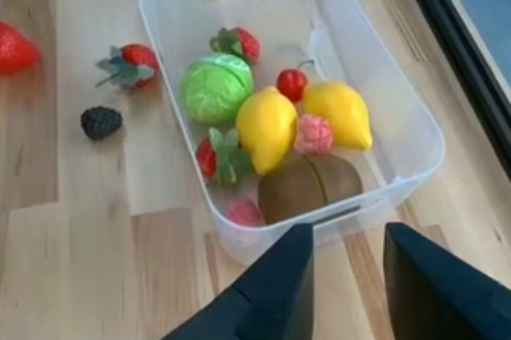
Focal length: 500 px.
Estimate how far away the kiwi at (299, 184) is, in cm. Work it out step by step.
True size ≈ 6.5 cm
Edges: (257, 200), (353, 165)
Size in the image = √((353 - 257)² + (200 - 165)²) = 102 px
Depth = focal length × true size / size in the image = 500 × 6.5 / 102 = 31.9 cm
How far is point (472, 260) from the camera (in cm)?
33.4
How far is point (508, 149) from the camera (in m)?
0.372
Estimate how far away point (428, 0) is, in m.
0.449
